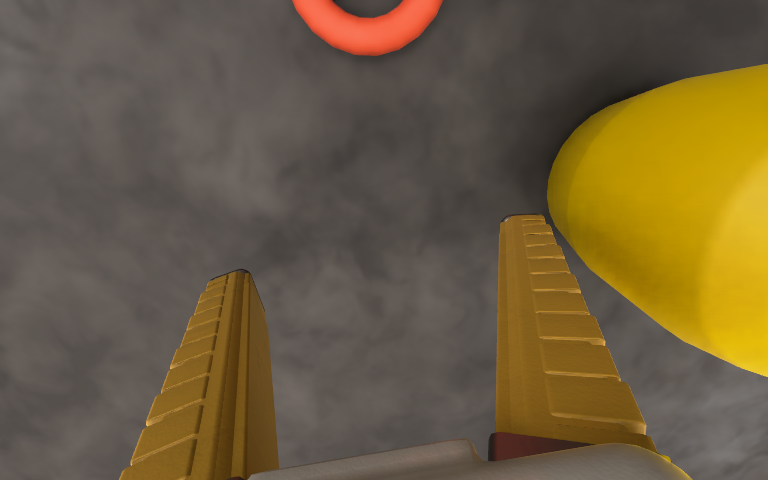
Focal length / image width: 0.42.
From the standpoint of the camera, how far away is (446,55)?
17.1cm

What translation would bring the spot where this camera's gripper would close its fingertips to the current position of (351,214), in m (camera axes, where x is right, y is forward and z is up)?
(-0.016, 0.031, 0.029)

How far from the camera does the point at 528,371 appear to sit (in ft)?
0.227

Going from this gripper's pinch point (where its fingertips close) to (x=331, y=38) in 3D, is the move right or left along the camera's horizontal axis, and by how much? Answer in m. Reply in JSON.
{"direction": "left", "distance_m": 0.022}

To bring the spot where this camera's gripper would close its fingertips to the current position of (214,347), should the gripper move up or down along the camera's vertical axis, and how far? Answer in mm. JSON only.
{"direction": "down", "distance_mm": 19}

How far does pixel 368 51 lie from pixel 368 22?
1.2cm

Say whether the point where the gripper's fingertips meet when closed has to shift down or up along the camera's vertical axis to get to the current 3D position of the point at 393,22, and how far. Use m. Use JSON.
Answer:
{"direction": "up", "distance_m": 0.113}

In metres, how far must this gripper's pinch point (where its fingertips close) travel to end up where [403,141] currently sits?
0.072

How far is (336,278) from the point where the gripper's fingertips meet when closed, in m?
0.054

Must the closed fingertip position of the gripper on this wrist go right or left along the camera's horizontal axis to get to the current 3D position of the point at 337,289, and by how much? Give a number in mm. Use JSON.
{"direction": "left", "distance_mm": 27}

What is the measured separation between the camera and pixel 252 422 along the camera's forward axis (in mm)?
79

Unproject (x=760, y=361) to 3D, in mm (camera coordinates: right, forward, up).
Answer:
(113, 101, -37)

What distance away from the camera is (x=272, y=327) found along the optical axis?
0.224 metres

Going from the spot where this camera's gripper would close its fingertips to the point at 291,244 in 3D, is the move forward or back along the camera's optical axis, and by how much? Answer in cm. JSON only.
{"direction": "forward", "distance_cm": 3.7}

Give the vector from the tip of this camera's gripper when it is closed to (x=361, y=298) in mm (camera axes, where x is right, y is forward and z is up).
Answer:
(-12, 51, -24)

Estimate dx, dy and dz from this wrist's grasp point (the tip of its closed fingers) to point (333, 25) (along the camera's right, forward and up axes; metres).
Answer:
(-0.020, -0.015, 0.112)

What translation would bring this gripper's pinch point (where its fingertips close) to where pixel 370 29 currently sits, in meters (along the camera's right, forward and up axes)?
(-0.003, -0.014, 0.110)

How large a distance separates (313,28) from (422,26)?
0.167 feet

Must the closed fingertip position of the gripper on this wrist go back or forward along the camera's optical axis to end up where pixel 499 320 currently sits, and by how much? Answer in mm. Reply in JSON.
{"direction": "back", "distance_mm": 78}
